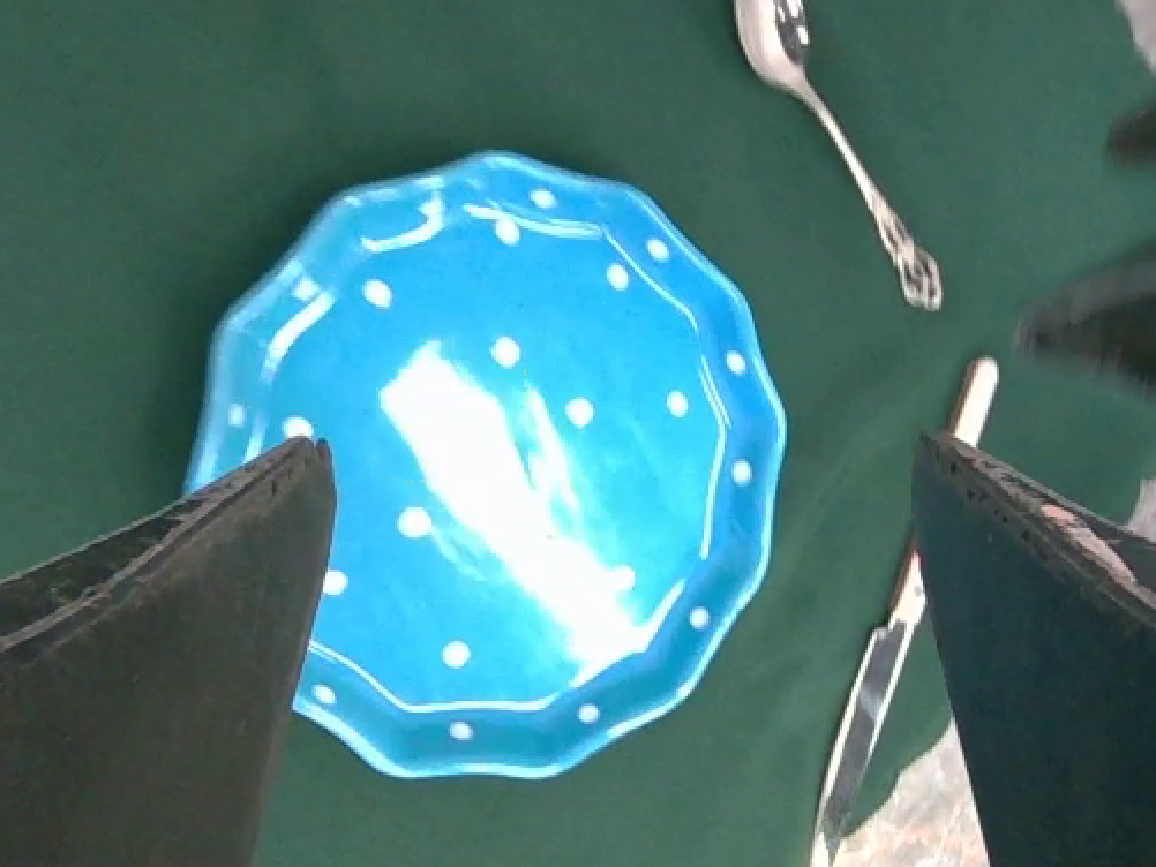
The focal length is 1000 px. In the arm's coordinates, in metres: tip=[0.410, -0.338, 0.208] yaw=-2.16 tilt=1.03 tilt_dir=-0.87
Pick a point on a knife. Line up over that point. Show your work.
Knife: at (871, 690)
Spot straight below the gripper: (382, 440)
Error right in the image ≈ 0.201 m
Error up in the image ≈ -0.104 m
Image right, in the arm's axes = (cos(yaw), sin(yaw)) = (cos(-2.16), sin(-2.16)) = (-0.556, -0.831)
Image up, in the arm's axes = (-sin(yaw), cos(yaw)) = (0.831, -0.556)
Move = error right · image right + error up · image up = 0.201 · (-0.556, -0.831) + (-0.104) · (0.831, -0.556) = (-0.198, -0.109) m
Target = tip + move = (0.410, -0.338) + (-0.198, -0.109) = (0.212, -0.447) m
Distance to move = √((-0.198)² + (-0.109)²) = 0.226 m
Lined up already (within 0.02 m)? 0.226 ≥ 0.02, so no
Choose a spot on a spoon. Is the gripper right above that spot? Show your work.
Spoon: at (769, 3)
Spot straight below the gripper: (382, 440)
Error right in the image ≈ 0.141 m
Error up in the image ≈ 0.164 m
Image right, in the arm's axes = (cos(yaw), sin(yaw)) = (cos(-2.16), sin(-2.16)) = (-0.556, -0.831)
Image up, in the arm's axes = (-sin(yaw), cos(yaw)) = (0.831, -0.556)
Move = error right · image right + error up · image up = 0.141 · (-0.556, -0.831) + 0.164 · (0.831, -0.556) = (0.058, -0.208) m
Target = tip + move = (0.410, -0.338) + (0.058, -0.208) = (0.468, -0.546) m
Distance to move = √(0.058² + (-0.208)²) = 0.216 m
Lined up (within 0.02 m)? 0.216 ≥ 0.02, so no
